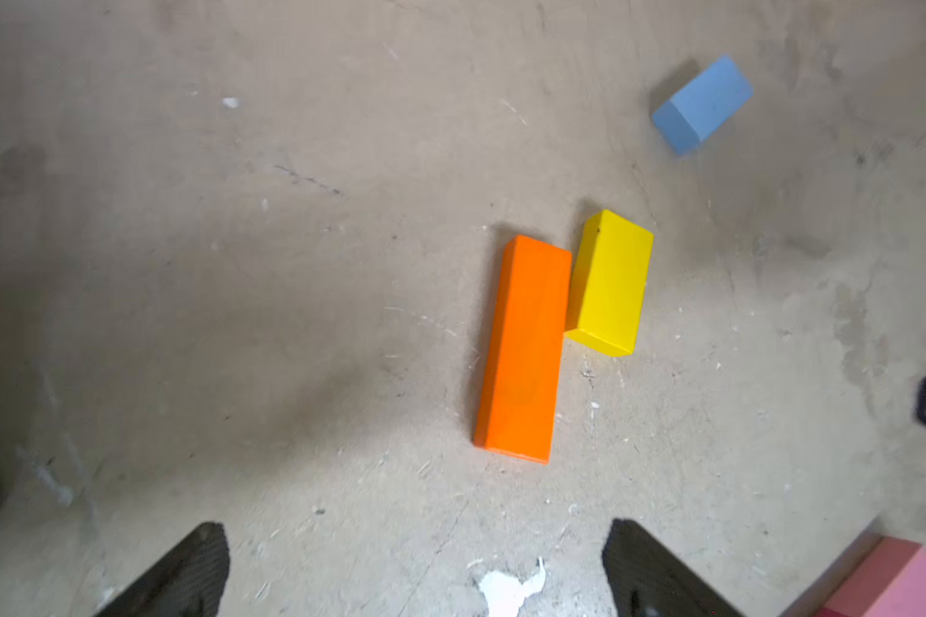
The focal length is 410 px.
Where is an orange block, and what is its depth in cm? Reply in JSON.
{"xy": [521, 379], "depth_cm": 17.0}
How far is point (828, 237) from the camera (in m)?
0.25
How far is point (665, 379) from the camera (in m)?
0.20
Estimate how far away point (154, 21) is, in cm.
17.7
